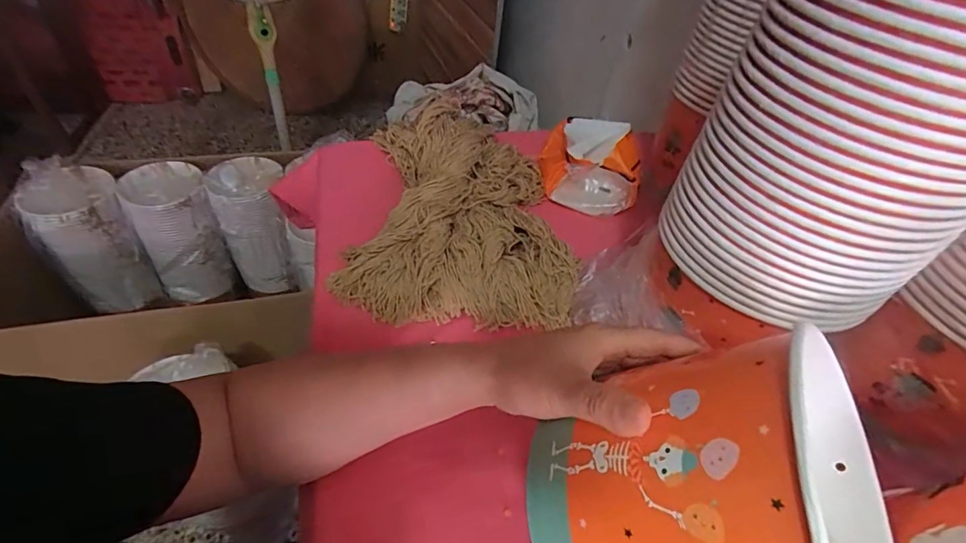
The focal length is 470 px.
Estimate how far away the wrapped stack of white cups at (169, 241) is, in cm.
111.2
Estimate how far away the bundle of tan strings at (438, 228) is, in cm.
54.3
